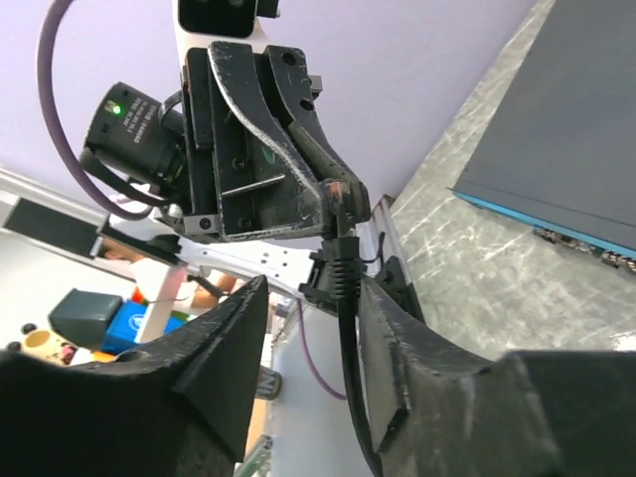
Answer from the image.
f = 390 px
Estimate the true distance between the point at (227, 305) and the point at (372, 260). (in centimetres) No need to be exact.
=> It comes to 63cm.
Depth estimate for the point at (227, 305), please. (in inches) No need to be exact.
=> 4in from the camera.
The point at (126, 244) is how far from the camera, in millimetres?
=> I'd estimate 520mm.
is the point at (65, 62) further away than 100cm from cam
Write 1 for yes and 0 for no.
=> 0
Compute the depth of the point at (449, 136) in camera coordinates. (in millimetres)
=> About 667mm.
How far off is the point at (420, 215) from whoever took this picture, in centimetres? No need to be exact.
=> Close to 65cm.
